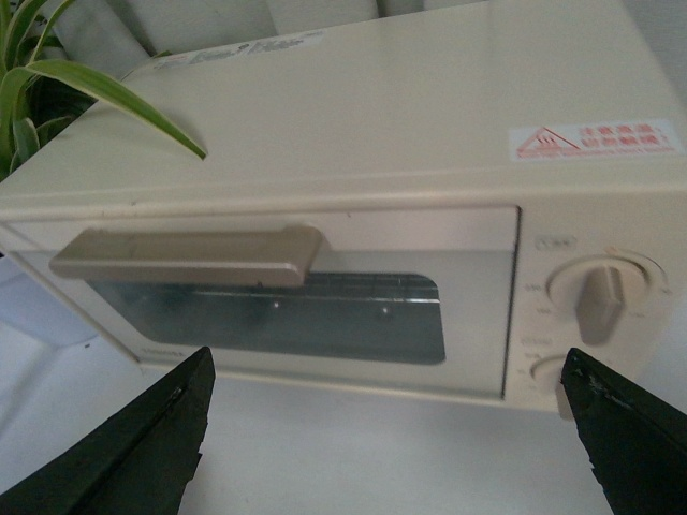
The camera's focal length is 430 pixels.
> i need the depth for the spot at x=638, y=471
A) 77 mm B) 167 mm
A
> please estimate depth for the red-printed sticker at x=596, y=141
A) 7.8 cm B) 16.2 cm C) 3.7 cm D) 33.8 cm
B
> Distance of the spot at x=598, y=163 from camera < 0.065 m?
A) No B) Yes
A
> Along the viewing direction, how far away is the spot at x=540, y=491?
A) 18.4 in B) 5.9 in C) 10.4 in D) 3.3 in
C
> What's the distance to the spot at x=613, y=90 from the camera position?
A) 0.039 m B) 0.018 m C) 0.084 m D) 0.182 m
D
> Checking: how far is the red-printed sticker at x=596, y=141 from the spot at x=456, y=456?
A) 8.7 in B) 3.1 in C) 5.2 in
A
